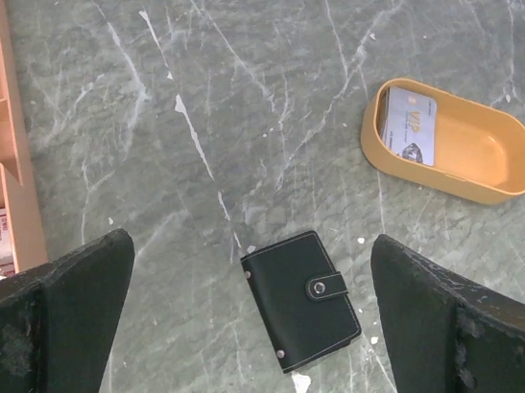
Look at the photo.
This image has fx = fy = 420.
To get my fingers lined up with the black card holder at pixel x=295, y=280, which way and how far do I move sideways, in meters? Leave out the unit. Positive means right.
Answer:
+0.030
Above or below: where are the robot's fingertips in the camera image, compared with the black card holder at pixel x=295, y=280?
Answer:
above
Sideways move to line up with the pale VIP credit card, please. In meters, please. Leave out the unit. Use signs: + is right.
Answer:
+0.150
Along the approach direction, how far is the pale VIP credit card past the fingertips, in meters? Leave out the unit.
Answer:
0.240
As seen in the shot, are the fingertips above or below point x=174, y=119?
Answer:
below
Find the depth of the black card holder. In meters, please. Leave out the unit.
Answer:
0.371
